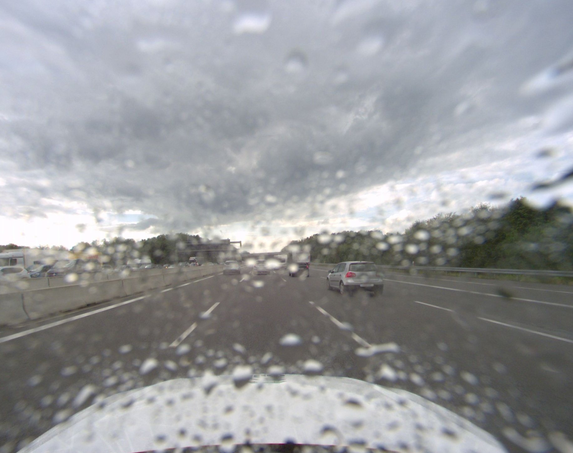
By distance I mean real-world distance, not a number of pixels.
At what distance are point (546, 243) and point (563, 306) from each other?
91.4 ft

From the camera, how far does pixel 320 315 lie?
326 inches

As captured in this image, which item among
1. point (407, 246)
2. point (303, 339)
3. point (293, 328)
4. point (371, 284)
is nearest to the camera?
point (303, 339)

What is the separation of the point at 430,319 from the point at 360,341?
3.23m

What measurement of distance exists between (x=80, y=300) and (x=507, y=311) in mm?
13474

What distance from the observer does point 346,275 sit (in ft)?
39.4

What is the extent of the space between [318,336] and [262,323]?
166 centimetres

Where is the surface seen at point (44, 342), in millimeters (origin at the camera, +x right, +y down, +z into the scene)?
(-4789, 2235, 5329)

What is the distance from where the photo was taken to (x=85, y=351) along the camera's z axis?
4793 millimetres

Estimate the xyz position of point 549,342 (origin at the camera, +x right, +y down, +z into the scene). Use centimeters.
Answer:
(466, 207, 576)

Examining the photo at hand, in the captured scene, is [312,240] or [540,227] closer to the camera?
[540,227]

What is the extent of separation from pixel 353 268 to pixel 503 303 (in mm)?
4873

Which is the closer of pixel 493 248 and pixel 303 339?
pixel 303 339

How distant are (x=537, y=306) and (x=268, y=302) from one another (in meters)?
8.38

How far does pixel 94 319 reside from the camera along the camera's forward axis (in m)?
7.65

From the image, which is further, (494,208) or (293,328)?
(494,208)

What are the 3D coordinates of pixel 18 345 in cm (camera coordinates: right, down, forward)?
(-507, 221, 506)

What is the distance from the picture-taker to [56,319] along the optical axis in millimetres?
7567

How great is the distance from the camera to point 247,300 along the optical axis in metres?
11.6

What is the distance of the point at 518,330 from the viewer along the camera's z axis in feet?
21.9

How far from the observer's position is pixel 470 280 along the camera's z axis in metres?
22.2

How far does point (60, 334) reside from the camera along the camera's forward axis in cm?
600

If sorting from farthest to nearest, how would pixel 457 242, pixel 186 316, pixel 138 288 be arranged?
1. pixel 457 242
2. pixel 138 288
3. pixel 186 316
